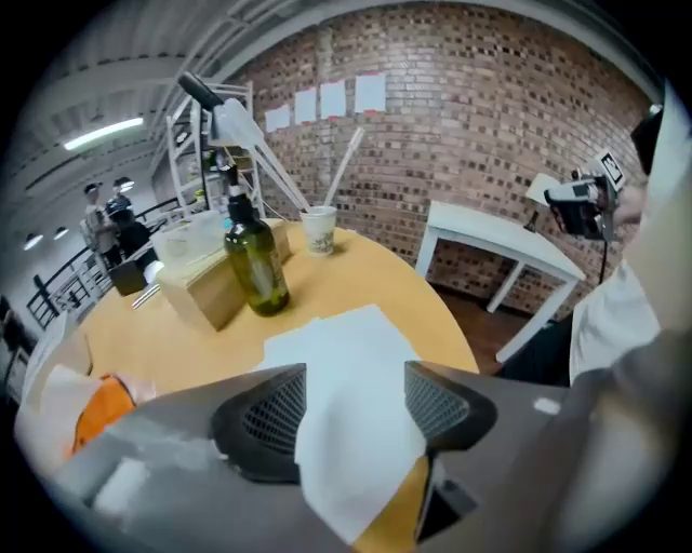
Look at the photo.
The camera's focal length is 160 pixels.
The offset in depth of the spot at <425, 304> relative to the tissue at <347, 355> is 6.5 centimetres.
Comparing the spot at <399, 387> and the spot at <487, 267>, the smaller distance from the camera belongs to the spot at <399, 387>.
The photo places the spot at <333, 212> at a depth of 30.3 centimetres.
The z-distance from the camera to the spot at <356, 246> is 39.6 centimetres.
